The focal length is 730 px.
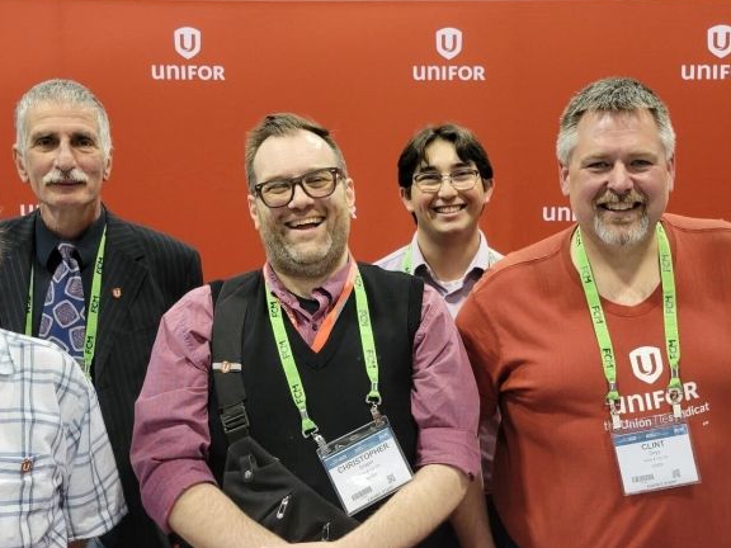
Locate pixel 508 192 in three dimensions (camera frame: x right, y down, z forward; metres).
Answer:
(0.64, -0.36, 3.22)

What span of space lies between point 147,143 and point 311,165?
1830 millimetres

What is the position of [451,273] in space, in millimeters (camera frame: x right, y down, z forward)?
(314, -2, 2652)

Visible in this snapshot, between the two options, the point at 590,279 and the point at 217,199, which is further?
the point at 217,199

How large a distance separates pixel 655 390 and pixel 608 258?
0.36m

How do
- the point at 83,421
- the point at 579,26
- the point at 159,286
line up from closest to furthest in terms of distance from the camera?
1. the point at 83,421
2. the point at 159,286
3. the point at 579,26

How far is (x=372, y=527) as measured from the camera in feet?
5.04

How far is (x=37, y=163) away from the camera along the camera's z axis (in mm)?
2223

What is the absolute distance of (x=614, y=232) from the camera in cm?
182

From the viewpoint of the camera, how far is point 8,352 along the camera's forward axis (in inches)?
66.1

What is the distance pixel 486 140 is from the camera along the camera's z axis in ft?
10.5

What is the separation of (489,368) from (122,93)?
2.25 m

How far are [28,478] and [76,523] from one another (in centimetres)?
21

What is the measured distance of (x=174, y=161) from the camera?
3.34m

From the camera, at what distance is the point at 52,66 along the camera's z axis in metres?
3.32

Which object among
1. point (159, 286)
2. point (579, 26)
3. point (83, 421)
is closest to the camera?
point (83, 421)

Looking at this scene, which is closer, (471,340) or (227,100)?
(471,340)

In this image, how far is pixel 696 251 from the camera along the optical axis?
75.2 inches

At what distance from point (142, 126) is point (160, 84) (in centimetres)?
20

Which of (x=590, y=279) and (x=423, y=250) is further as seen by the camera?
(x=423, y=250)

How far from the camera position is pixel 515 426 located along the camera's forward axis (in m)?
1.90

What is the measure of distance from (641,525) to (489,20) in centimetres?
224

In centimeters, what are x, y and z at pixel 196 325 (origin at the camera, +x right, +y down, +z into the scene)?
(-39, 12, 172)
